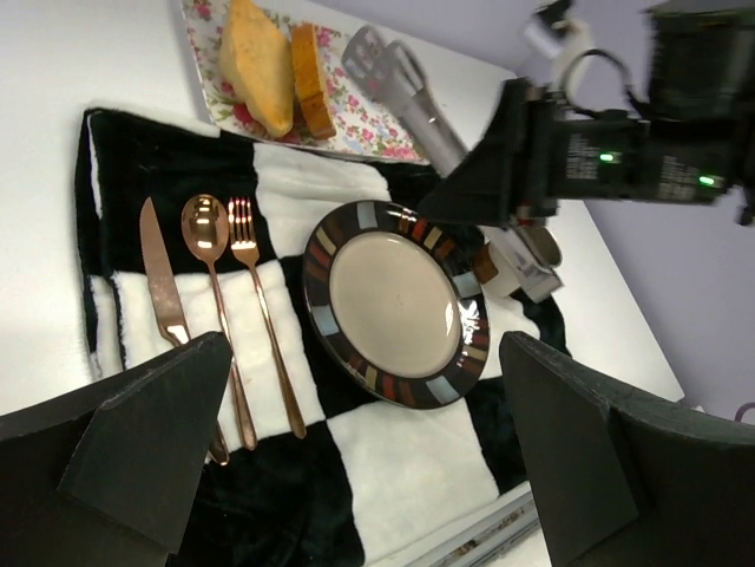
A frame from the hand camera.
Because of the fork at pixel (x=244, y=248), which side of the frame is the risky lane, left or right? left
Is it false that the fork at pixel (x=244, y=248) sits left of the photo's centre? no
